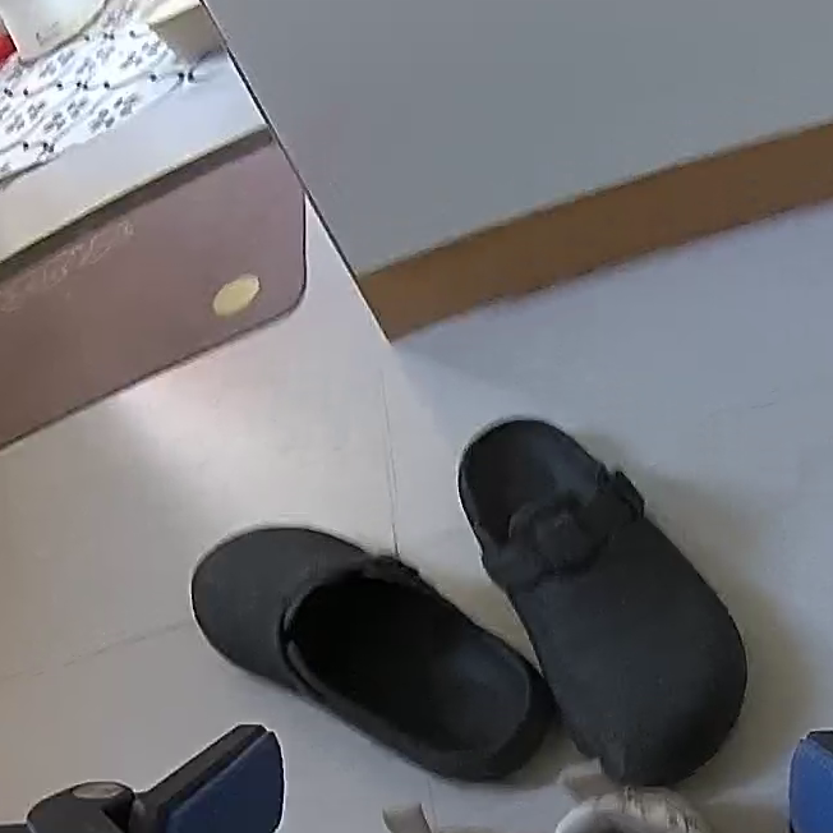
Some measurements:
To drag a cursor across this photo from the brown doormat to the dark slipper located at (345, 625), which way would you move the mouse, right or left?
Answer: right
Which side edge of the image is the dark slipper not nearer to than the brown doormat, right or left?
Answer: left
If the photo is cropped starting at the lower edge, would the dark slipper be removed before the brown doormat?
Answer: yes
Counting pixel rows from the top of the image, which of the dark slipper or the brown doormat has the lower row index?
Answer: the brown doormat
